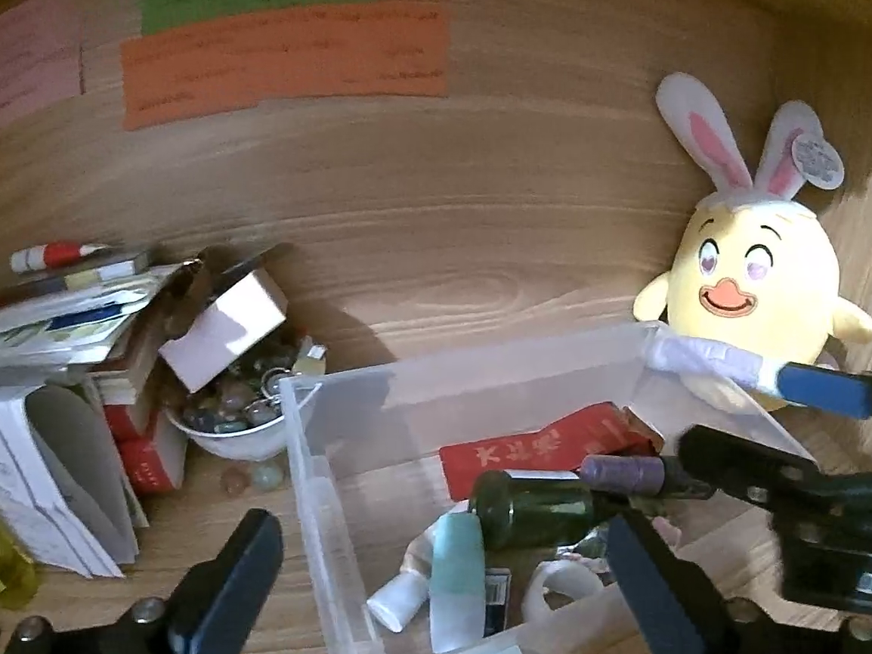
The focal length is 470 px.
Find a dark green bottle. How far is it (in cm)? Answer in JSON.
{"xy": [523, 510], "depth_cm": 21.0}
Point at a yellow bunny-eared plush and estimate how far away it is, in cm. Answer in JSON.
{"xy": [754, 278], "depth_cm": 27.0}
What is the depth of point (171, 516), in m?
0.248
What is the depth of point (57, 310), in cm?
17.0
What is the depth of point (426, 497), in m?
0.275
